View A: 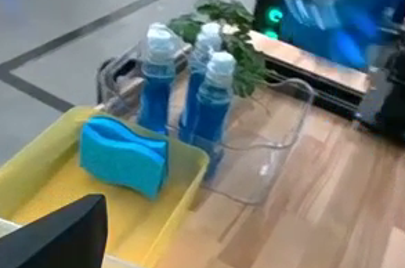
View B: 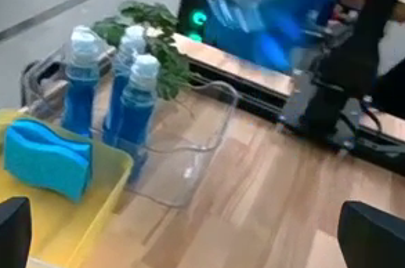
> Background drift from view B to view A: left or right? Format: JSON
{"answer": "right"}
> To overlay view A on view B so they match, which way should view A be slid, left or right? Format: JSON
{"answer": "left"}
